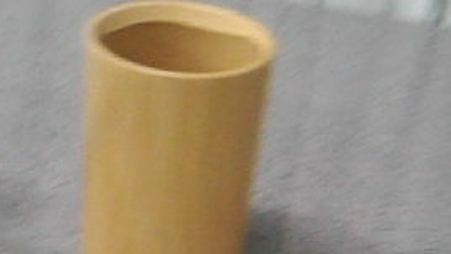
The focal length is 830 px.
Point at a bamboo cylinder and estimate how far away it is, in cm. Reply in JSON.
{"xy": [175, 231], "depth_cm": 36.1}
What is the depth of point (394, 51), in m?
0.693
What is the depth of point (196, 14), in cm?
38.4
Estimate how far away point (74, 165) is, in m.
0.506
